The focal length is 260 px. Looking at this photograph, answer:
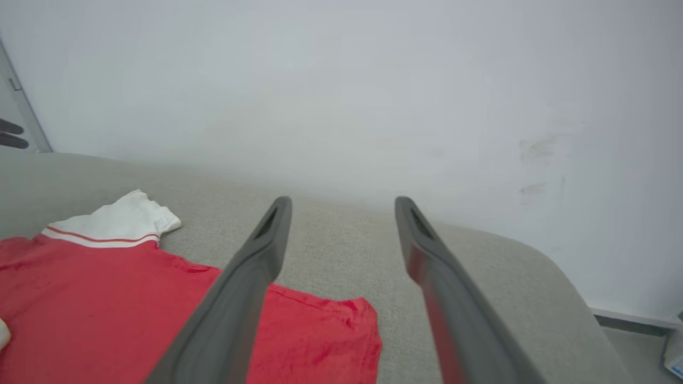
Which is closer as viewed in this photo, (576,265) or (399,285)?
(399,285)

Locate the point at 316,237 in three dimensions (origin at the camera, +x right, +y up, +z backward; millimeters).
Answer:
(-32, -70, -370)

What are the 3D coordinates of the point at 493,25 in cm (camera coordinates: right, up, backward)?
(26.0, 27.3, -42.9)

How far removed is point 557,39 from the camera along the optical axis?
41.6 centimetres

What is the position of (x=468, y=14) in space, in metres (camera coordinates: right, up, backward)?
(0.217, 0.292, -0.430)

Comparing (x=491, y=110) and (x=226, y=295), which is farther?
(x=491, y=110)

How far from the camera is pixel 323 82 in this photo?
21.08 inches

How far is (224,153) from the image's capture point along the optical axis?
2.217 feet

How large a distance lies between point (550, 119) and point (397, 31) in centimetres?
32.7

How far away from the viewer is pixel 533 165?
1.695ft

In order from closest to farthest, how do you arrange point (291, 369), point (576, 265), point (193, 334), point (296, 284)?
point (193, 334), point (291, 369), point (296, 284), point (576, 265)

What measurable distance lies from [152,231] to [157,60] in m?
0.466

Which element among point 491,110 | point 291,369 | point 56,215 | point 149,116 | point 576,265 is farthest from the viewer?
point 149,116

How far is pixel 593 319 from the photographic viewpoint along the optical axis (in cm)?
30.3

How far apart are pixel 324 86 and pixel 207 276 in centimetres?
41.2

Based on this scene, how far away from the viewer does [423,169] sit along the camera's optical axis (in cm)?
57.6

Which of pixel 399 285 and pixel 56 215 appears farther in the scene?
pixel 56 215

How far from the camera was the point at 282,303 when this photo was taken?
0.270m

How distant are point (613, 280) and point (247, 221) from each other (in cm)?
84.7

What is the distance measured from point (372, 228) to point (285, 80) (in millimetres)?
361

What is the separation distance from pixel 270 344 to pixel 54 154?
28.09 inches

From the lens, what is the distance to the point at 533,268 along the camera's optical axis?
0.373m

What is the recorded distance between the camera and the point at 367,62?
49.8cm
